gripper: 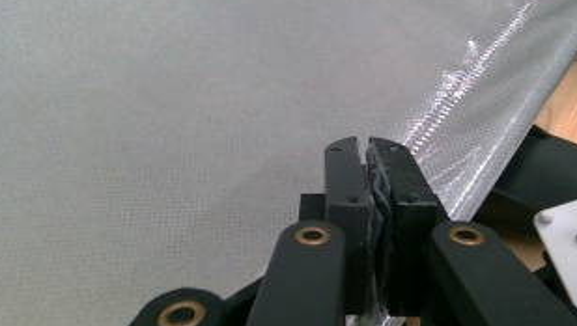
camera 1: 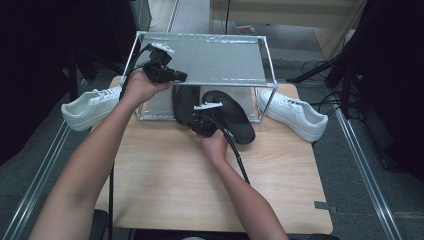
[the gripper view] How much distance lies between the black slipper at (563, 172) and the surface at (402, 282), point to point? Approximately 279 millimeters.
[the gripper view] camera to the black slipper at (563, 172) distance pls Maybe 290 millimeters.
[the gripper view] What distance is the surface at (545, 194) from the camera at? It's about 282 millimeters away.
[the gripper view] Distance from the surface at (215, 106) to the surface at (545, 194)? Looks like 254 millimeters.
